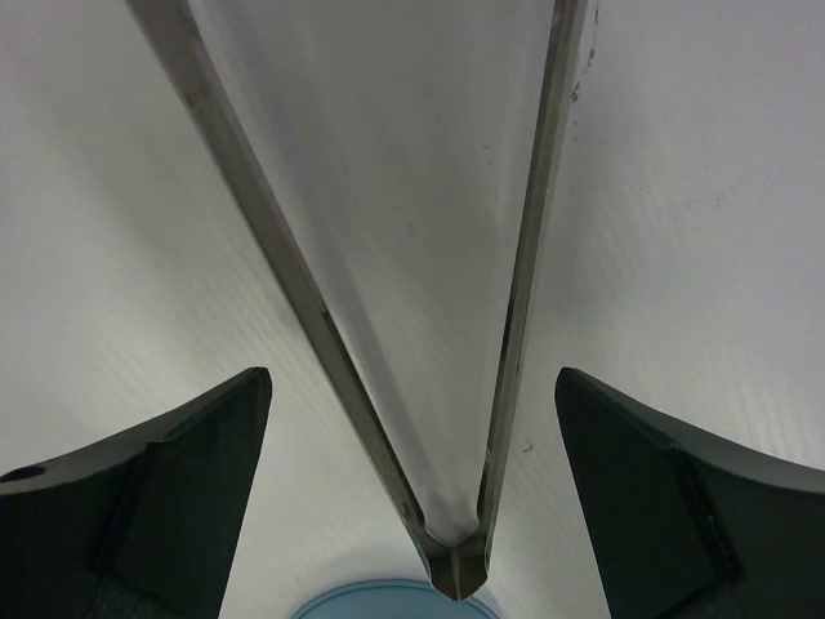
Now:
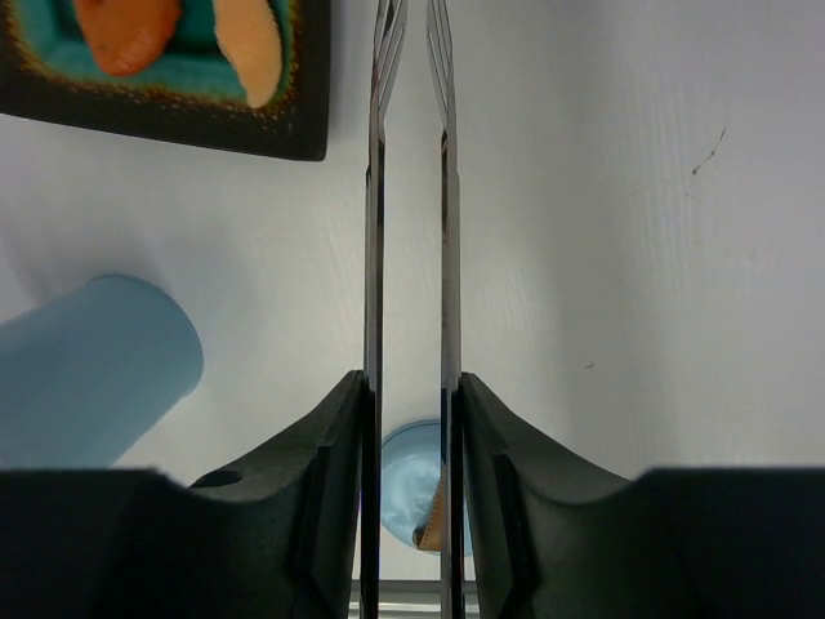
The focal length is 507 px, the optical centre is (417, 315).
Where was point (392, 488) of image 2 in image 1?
out of view
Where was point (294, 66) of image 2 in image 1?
out of view
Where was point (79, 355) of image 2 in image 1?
out of view
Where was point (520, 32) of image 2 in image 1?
out of view
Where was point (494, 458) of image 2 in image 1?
on the gripper
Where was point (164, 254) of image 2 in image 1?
out of view
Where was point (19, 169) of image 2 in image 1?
out of view
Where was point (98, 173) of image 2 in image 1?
out of view
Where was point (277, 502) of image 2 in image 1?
on the gripper
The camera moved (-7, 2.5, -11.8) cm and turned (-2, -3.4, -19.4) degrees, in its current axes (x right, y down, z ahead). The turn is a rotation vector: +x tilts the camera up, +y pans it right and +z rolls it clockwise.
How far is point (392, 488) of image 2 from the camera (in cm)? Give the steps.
Match in image 1: out of view, so can't triangulate
Depth by eye ≈ 34.9 cm
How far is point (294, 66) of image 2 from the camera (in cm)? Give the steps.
Match in image 1: out of view, so can't triangulate
Depth by eye ≈ 24.8 cm
